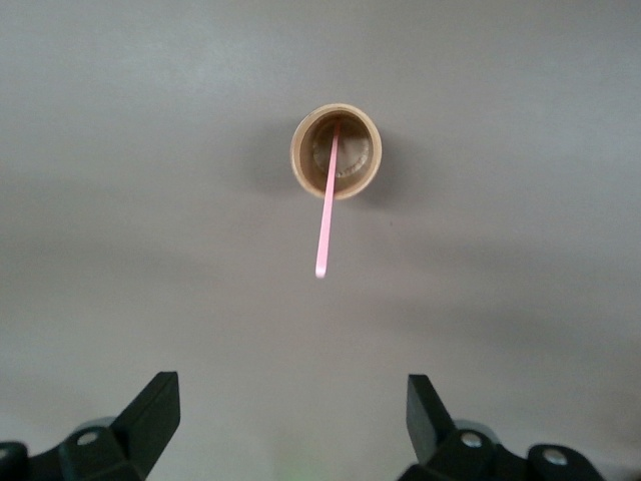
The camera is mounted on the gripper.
The spot at pixel (569, 389) and the spot at pixel (608, 23) differ in depth, and the closer of them is the spot at pixel (608, 23).
The spot at pixel (586, 196) lies at roughly 45 centimetres from the camera.
Looking through the camera, the spot at pixel (346, 58) is about 44 centimetres away.
The camera is separated from the spot at pixel (548, 181) by 45 centimetres.
The z-distance from the camera to the spot at pixel (232, 167) is 48 centimetres.
The scene depth at the spot at pixel (17, 201) is 52 centimetres.
The spot at pixel (548, 181) and the spot at pixel (586, 196) sit about 5 centimetres from each other.
